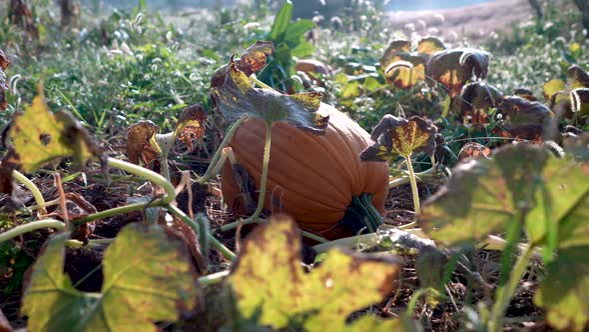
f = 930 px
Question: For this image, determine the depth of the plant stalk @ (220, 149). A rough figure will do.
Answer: Estimated at 145 cm.

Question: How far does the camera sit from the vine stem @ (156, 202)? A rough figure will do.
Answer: 116 cm, roughly.

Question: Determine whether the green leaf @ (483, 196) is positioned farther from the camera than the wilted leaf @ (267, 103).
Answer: no

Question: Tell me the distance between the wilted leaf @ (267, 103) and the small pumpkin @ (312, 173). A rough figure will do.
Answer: About 18 cm apart.

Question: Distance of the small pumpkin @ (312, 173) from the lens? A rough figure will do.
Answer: It's roughly 144 cm from the lens.

